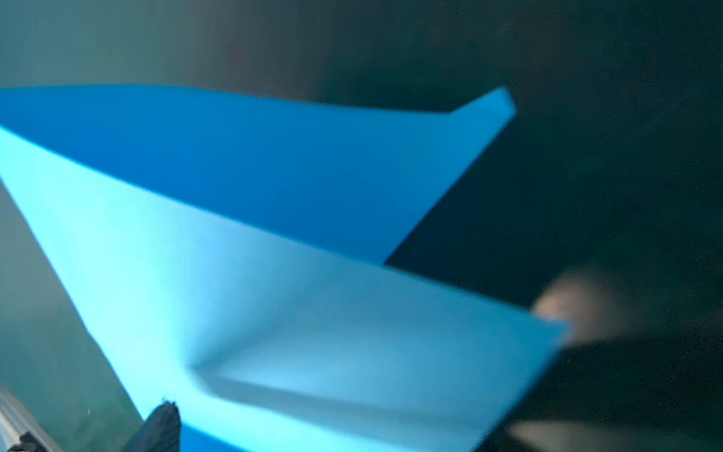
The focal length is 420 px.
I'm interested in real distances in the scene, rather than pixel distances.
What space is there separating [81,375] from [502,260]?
0.942ft

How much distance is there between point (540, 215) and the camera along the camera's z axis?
75mm

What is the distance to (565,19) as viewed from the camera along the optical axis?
0.063 metres

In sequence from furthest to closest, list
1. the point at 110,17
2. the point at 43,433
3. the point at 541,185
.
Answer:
the point at 43,433, the point at 110,17, the point at 541,185

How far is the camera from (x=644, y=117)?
0.206 feet

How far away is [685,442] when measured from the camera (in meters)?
0.077

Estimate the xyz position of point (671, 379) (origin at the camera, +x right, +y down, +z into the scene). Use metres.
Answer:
(0.046, 0.021, 0.074)

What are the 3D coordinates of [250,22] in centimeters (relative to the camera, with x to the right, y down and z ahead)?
(-2.5, -4.4, 9.1)

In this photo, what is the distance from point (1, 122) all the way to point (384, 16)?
2.86 inches

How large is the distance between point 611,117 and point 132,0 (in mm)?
119

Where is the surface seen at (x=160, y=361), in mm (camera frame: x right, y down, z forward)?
(-50, 31, 100)

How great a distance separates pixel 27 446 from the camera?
436mm

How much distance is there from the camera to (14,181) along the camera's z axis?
0.076 metres

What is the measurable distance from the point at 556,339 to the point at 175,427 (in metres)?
0.078

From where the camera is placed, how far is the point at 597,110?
6.5cm

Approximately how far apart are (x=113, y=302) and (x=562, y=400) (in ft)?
0.309

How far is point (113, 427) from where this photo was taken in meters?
0.253

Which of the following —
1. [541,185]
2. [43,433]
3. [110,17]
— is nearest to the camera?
[541,185]

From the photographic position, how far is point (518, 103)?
0.070 meters

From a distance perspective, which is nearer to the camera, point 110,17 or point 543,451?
point 543,451

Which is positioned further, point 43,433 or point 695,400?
point 43,433

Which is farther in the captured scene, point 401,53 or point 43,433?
point 43,433
